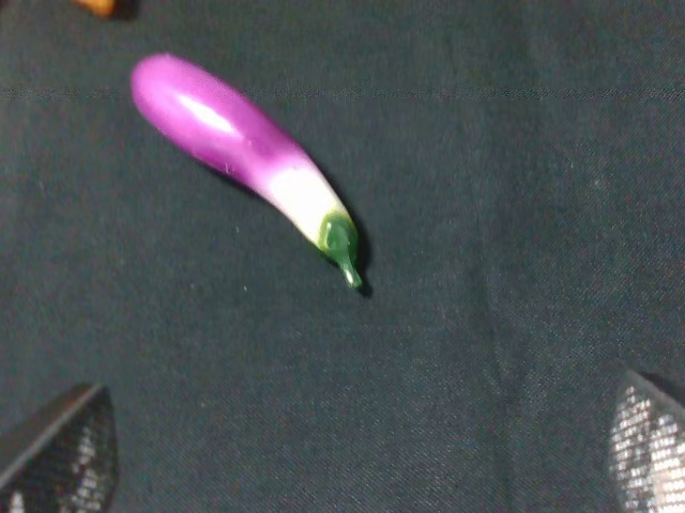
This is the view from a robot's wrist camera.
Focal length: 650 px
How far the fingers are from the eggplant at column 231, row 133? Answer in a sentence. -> The gap between the jaw tips and the eggplant at column 231, row 133 is about 278 millimeters.
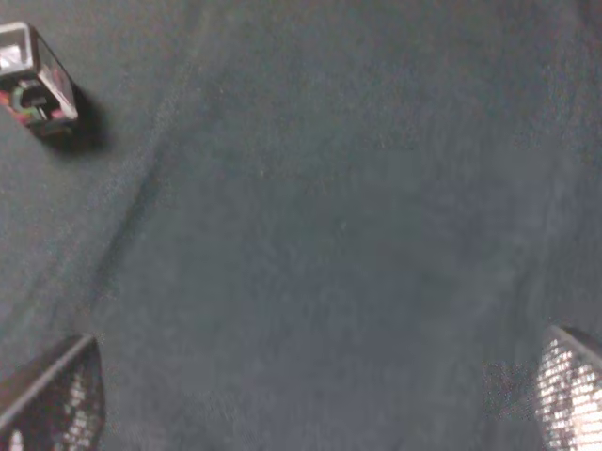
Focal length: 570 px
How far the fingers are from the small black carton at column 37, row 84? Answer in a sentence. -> The gap between the jaw tips and the small black carton at column 37, row 84 is about 357 millimeters.
